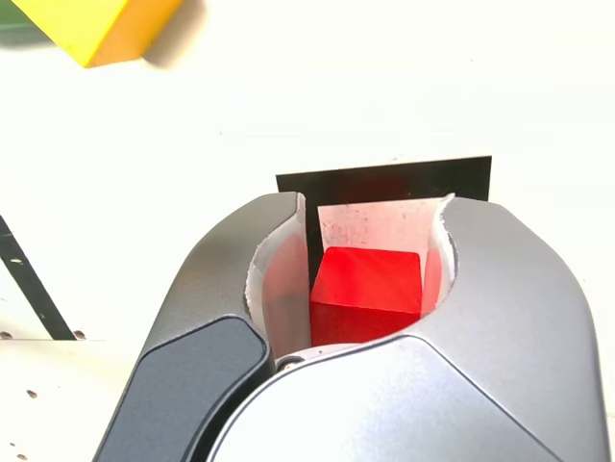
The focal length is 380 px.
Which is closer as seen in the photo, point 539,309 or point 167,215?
point 539,309

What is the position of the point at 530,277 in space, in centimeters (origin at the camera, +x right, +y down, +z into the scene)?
(4.3, 0.9, 7.1)

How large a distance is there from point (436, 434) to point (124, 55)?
162 mm

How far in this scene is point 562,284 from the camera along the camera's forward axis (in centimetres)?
7.0

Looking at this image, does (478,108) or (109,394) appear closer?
(478,108)

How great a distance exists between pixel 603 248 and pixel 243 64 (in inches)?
7.35

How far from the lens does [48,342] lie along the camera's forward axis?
0.896ft

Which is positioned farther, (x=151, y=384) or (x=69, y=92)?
(x=69, y=92)

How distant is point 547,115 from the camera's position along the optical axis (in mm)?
152

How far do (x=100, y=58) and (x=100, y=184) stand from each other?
0.085 meters

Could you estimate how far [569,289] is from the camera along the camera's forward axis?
6.9 centimetres

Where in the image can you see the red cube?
[366, 289]

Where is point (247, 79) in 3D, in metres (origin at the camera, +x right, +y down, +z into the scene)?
(-0.025, -0.066, 0.163)

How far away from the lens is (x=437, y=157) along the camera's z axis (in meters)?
0.167

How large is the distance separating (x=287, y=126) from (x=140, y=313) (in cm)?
15.9

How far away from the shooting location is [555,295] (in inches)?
2.65

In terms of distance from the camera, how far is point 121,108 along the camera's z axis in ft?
0.582

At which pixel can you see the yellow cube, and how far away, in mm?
(91, 27), 122 mm

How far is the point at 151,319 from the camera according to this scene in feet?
0.803
